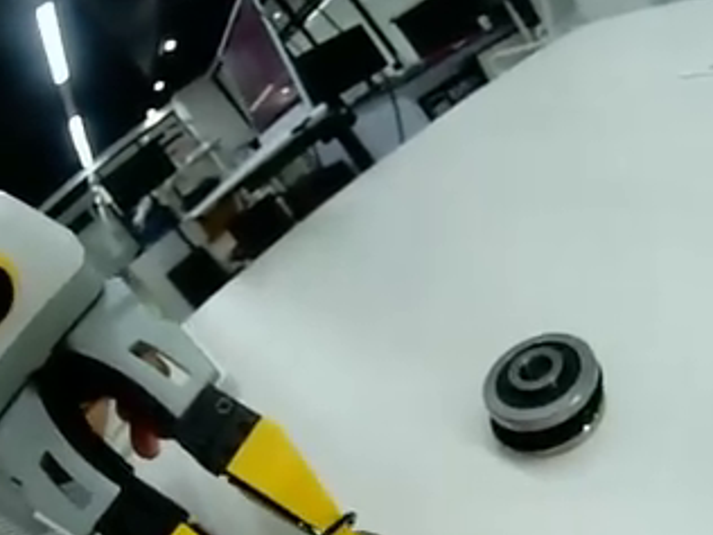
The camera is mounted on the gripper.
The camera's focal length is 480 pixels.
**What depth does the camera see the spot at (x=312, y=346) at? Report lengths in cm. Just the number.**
31.0

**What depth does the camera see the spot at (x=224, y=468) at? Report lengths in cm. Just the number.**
12.8

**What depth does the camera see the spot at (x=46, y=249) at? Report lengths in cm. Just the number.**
13.2

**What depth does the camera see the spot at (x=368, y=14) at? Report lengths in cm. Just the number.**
383.8

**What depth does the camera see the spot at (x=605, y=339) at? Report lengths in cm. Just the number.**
17.0

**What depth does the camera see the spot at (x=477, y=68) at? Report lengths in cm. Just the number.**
215.1

